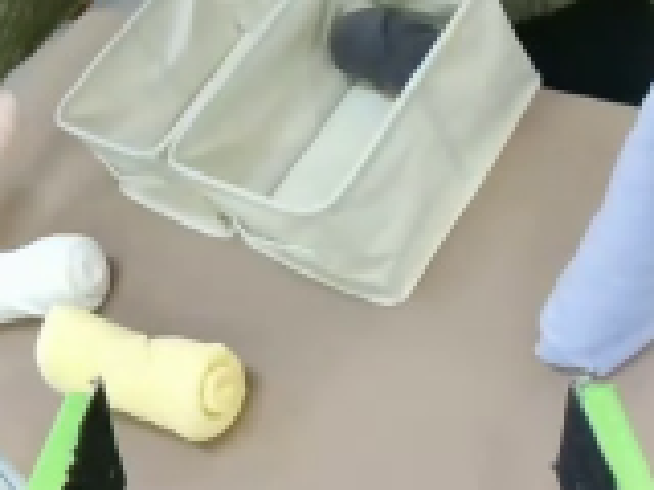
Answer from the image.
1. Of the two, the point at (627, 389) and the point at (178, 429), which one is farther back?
Seen from the camera, of the point at (627, 389) and the point at (178, 429) the further one is the point at (178, 429).
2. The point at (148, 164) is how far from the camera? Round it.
The camera is separated from the point at (148, 164) by 79 cm.
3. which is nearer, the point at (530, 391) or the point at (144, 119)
When the point at (530, 391) and the point at (144, 119) are compared by distance to the camera, the closer is the point at (530, 391).
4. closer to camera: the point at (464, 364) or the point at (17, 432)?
When the point at (464, 364) and the point at (17, 432) are compared by distance to the camera, the closer is the point at (464, 364).
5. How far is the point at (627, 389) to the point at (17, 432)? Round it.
The estimated distance from the point at (17, 432) to the point at (627, 389) is 63 cm.
